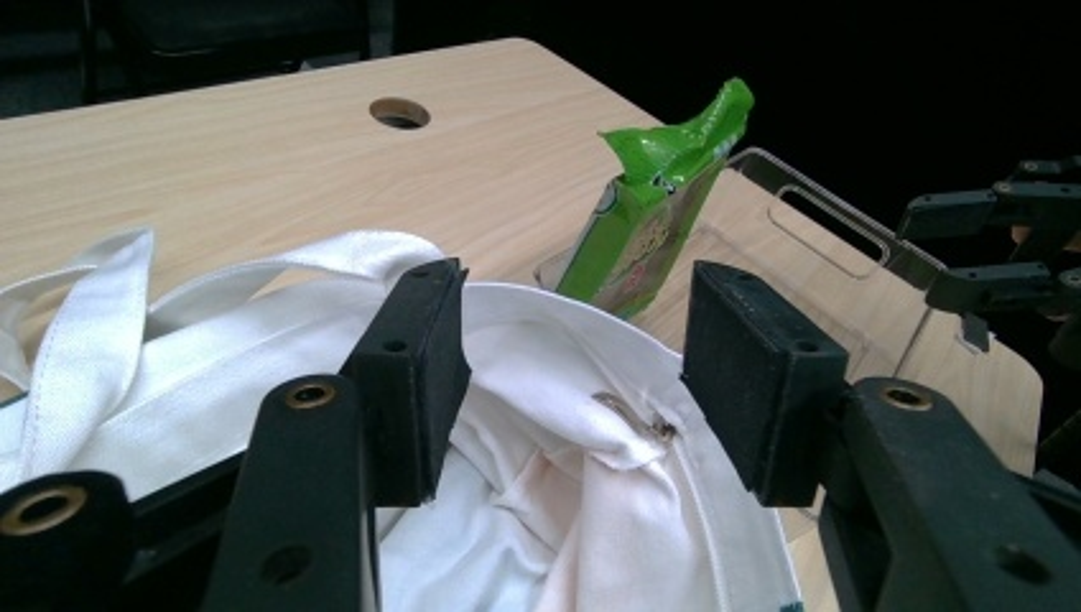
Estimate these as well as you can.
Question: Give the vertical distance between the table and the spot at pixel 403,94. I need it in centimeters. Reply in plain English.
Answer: Its height is 0.0cm.

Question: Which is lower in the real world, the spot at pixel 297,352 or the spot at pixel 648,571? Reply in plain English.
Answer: It's the spot at pixel 648,571.

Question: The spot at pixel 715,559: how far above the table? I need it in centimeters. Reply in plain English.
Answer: It's 6.8cm up.

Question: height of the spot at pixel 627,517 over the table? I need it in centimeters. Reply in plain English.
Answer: It's 5.7cm up.

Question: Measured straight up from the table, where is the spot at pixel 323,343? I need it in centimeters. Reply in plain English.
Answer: It's 8.3cm up.

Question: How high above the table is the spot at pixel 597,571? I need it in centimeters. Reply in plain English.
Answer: It's 4.1cm up.

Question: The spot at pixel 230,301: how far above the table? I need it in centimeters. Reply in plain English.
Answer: It's 8.2cm up.

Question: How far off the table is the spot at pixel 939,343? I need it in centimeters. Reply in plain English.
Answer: Its height is 0.0cm.

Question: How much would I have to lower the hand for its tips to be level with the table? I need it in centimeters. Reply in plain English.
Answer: The tips are 16.1cm up.

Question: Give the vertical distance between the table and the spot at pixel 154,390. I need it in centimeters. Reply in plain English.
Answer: It's 8.3cm up.

